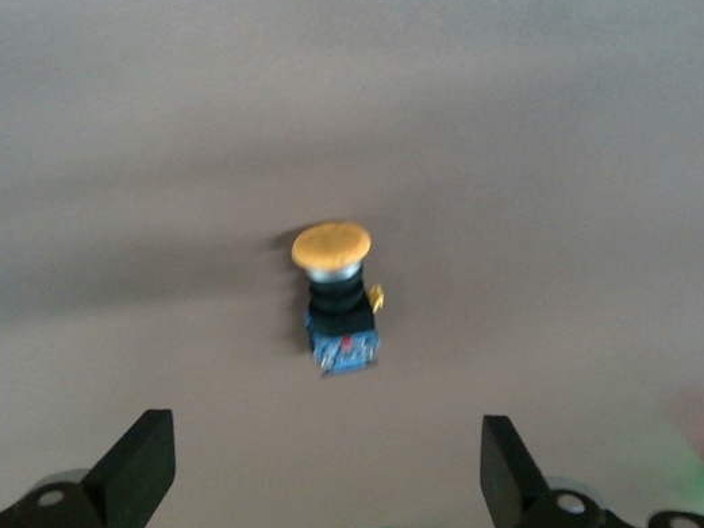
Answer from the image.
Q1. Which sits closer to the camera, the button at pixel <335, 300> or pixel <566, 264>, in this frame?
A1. the button at pixel <335, 300>

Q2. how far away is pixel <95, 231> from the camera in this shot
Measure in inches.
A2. 9.8 in

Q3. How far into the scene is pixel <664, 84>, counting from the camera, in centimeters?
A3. 27.5 cm

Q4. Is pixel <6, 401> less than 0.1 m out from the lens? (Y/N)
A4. N

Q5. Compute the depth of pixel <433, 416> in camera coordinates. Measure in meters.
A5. 0.356 m

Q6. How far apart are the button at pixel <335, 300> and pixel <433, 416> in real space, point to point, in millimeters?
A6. 140 mm

